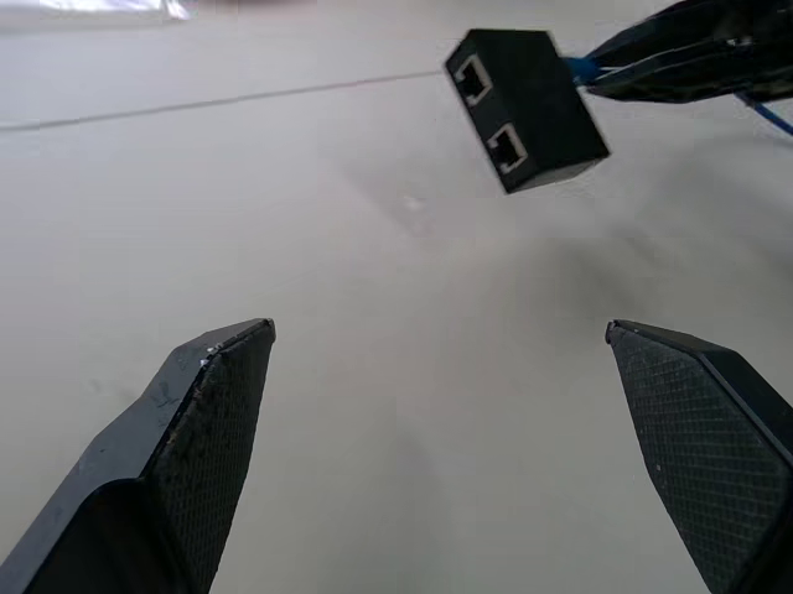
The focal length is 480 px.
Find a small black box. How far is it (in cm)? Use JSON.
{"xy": [538, 133], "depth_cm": 15.5}
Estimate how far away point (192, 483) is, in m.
0.064
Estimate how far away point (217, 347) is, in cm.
7.6
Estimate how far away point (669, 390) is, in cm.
7.9
